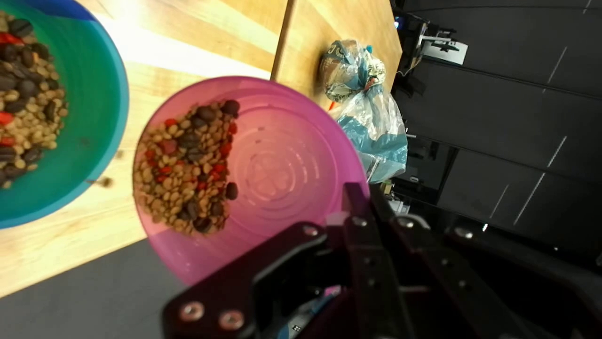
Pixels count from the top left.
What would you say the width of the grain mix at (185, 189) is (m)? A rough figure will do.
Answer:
about 0.05 meters
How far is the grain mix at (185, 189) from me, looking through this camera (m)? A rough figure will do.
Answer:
about 0.18 meters
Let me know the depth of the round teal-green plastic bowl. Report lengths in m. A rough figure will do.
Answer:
about 0.20 meters
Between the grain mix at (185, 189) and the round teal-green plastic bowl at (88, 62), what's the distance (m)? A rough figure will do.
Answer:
about 0.10 meters
